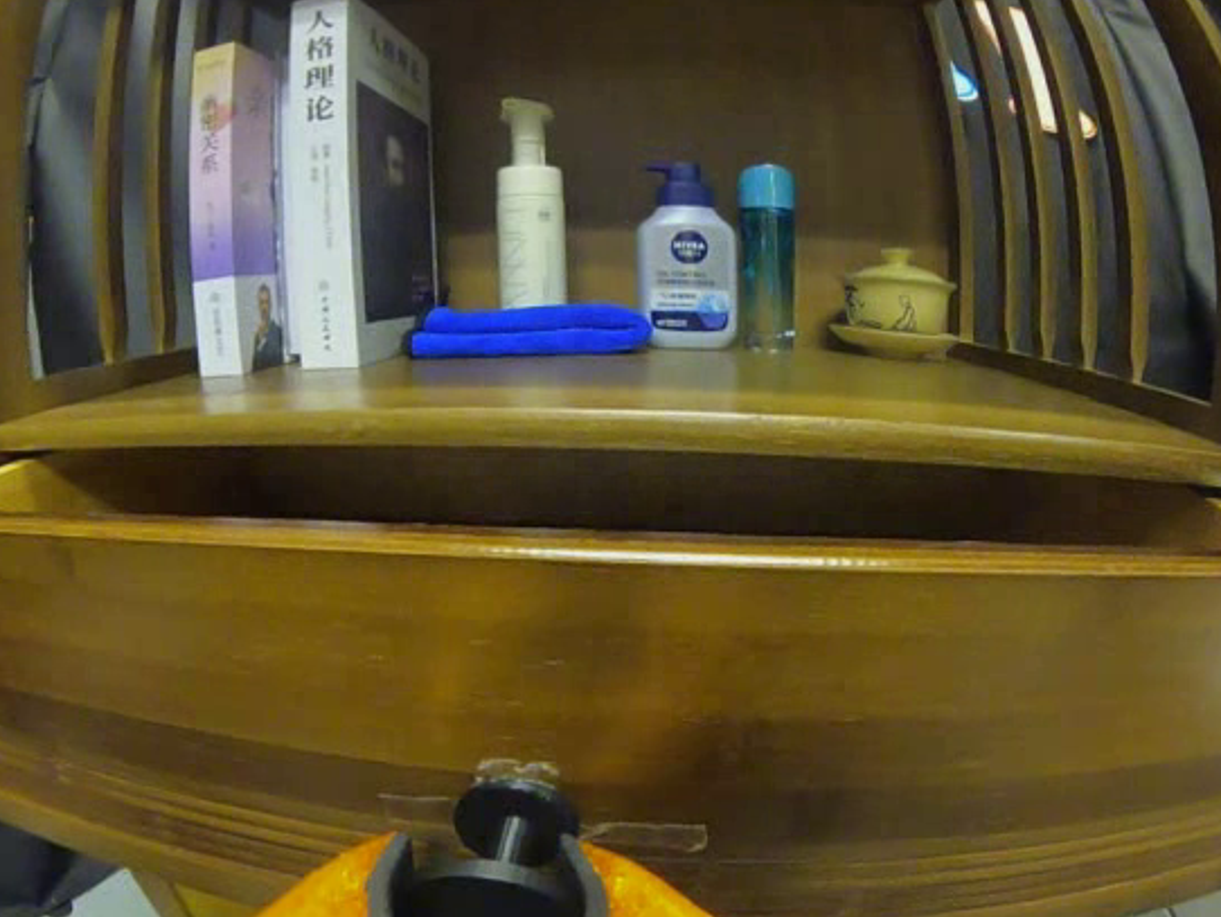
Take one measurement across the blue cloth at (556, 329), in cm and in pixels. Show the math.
Real size: about 13.4 cm
Endpoints: (410, 334), (651, 327)
Size in pixels = sqrt((651 - 410)^2 + (334 - 327)^2) = 241 px
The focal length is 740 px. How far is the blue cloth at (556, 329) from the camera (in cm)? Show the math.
Depth = focal length * real size / size in pixels = 740 * 13.4 / 241 = 41.1 cm
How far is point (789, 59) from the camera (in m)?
0.41
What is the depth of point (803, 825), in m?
0.14
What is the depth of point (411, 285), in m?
0.43
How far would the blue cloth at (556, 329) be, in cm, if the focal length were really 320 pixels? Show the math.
Depth = focal length * real size / size in pixels = 320 * 13.4 / 241 = 17.8 cm
